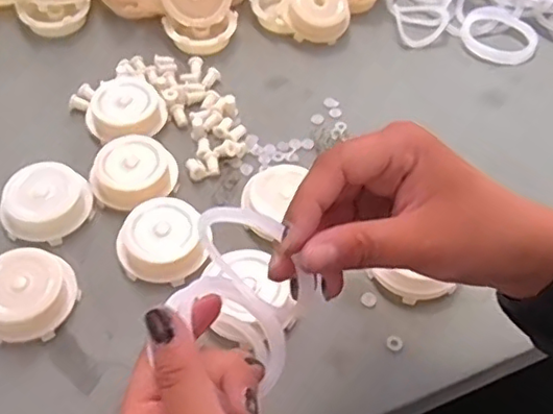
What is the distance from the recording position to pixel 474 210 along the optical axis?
263 millimetres

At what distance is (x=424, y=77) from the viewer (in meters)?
0.52

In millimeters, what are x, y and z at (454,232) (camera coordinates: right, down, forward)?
(73, 10, 260)

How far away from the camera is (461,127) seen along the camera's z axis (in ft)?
1.63

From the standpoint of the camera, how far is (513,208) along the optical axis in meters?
0.27

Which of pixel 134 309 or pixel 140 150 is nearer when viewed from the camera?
pixel 134 309

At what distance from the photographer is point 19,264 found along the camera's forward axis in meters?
0.37

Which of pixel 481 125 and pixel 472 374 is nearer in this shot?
pixel 472 374

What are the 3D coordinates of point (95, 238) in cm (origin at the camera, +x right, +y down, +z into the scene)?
(-11.7, 2.0, 40.5)

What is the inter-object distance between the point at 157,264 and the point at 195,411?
0.515 ft

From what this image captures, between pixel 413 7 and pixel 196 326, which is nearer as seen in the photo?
pixel 196 326

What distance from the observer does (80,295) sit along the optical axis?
378mm

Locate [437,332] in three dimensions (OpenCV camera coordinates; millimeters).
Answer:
(95, 74, 375)

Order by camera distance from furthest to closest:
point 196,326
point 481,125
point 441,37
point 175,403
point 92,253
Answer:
point 441,37 → point 481,125 → point 92,253 → point 196,326 → point 175,403

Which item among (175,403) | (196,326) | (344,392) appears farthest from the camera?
(344,392)

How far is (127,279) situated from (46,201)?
77mm

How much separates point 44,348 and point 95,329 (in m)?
0.03

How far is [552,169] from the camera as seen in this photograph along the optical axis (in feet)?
1.53

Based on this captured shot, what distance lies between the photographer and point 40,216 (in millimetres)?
399

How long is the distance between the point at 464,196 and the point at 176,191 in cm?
22.2

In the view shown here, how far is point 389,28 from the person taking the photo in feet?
1.79

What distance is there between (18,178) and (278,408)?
0.22 metres

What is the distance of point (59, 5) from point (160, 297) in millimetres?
282
